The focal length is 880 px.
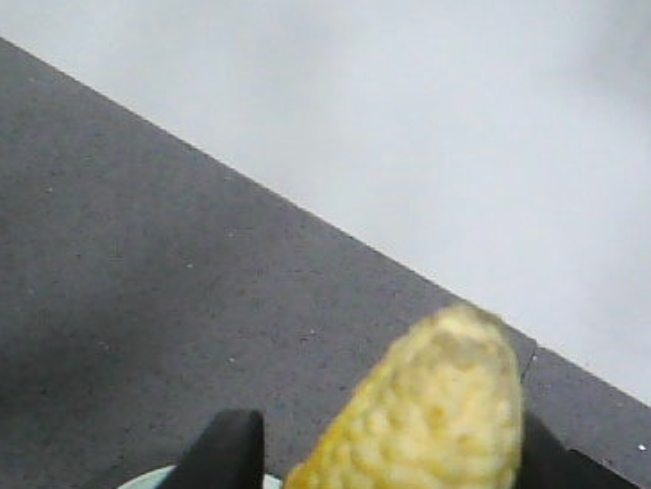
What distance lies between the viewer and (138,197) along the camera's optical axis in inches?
33.46

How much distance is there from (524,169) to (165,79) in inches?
14.81

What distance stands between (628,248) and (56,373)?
0.483 metres

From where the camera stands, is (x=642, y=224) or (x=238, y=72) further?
(x=238, y=72)

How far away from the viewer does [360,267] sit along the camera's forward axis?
86.2cm

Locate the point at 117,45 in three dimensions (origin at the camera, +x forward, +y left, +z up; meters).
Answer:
(0.911, 0.209, 0.200)

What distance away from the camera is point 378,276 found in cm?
85.9

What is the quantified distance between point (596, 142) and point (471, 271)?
188 mm

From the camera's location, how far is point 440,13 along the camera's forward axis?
2.397 feet

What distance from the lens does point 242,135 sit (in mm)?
894

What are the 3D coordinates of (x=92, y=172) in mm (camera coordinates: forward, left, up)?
(860, 221, 68)

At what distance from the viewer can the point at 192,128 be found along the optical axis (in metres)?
0.921

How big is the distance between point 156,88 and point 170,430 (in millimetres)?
391

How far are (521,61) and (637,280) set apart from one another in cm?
22.2

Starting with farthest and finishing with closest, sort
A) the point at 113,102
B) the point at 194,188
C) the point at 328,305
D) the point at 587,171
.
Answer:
the point at 113,102, the point at 194,188, the point at 328,305, the point at 587,171

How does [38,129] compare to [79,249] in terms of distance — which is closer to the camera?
[79,249]

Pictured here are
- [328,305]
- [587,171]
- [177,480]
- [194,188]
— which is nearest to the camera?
[177,480]

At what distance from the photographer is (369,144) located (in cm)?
82.9

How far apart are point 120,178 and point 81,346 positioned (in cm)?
21.3

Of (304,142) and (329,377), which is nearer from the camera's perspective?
(329,377)

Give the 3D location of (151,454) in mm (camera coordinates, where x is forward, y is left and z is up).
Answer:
(652, 126, -153)

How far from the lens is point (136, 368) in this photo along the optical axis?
0.705 meters

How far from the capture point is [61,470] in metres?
0.625
